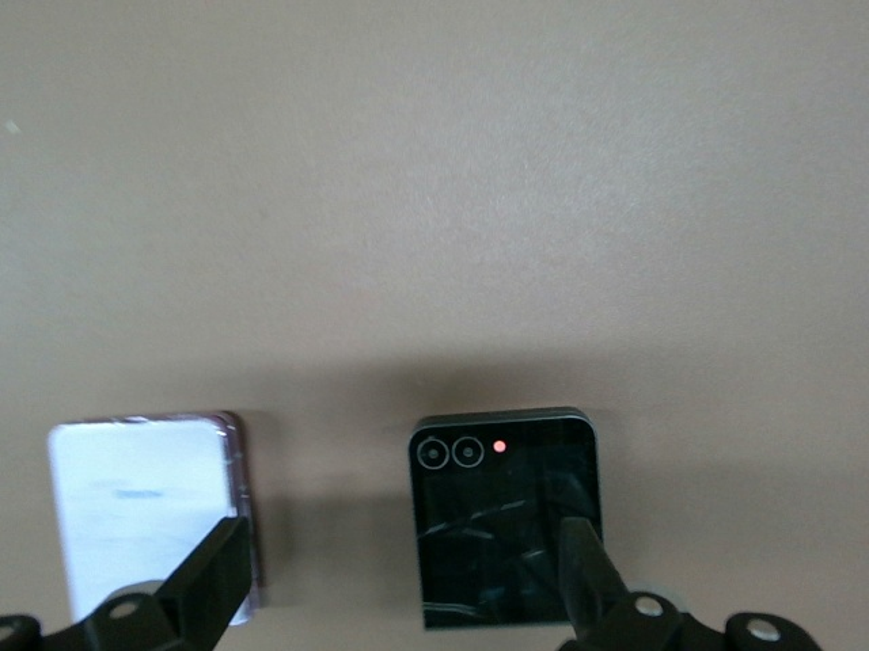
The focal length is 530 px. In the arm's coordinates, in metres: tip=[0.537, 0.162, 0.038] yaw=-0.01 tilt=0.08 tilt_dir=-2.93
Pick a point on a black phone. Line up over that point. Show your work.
Black phone: pixel (496, 475)
Spot straight below the gripper: (419, 483)
Offset right in the image ≈ 0.029 m
Offset up in the image ≈ 0.002 m
Image right, in the arm's axes = (cos(yaw), sin(yaw)) = (cos(-0.01), sin(-0.01)) = (1.000, -0.010)
Image up, in the arm's axes = (-sin(yaw), cos(yaw)) = (0.010, 1.000)
Move = offset right × image right + offset up × image up = 0.029 × (1.000, -0.010) + 0.002 × (0.010, 1.000) = (0.029, 0.002) m
New position = tip + move = (0.537, 0.162) + (0.029, 0.002) = (0.566, 0.164) m
Distance to move = √(0.029² + 0.002²) = 0.029 m
Lined up to begin with (within 0.02 m)? 0.029 ≥ 0.02, so no
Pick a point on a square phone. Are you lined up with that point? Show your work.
Square phone: pixel (145, 484)
Spot straight below the gripper: (419, 483)
Offset right in the image ≈ -0.109 m
Offset up in the image ≈ -0.001 m
Image right, in the arm's axes = (cos(yaw), sin(yaw)) = (cos(-0.01), sin(-0.01)) = (1.000, -0.010)
Image up, in the arm's axes = (-sin(yaw), cos(yaw)) = (0.010, 1.000)
Move = offset right × image right + offset up × image up = -0.109 × (1.000, -0.010) + (-0.001) × (0.010, 1.000) = (-0.109, 0.000) m
New position = tip + move = (0.537, 0.162) + (-0.109, 0.000) = (0.428, 0.162) m
Distance to move = √((-0.109)² + 0.000²) = 0.109 m
Lined up (within 0.02 m)? 0.109 ≥ 0.02, so no
